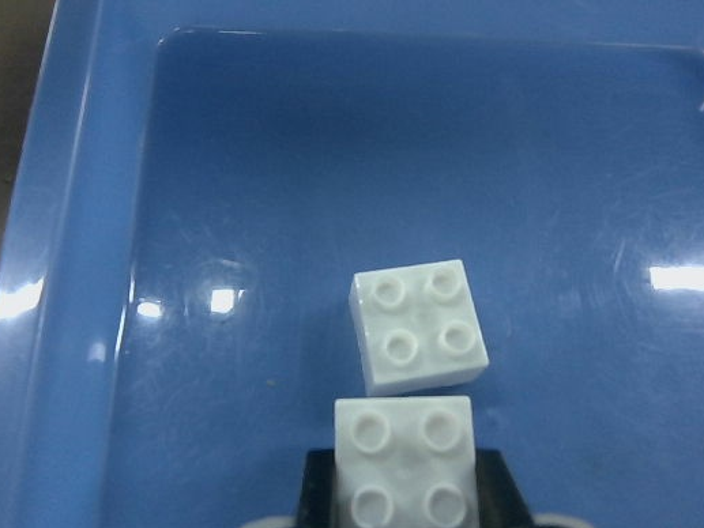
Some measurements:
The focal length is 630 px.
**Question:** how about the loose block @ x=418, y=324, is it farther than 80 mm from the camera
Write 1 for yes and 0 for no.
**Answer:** 1

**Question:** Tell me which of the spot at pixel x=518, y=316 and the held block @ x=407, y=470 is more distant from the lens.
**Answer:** The spot at pixel x=518, y=316.

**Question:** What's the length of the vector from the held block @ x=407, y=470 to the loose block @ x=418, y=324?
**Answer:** 42 mm.

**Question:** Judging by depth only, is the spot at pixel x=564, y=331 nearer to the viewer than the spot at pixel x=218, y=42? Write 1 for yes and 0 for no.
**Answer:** 1

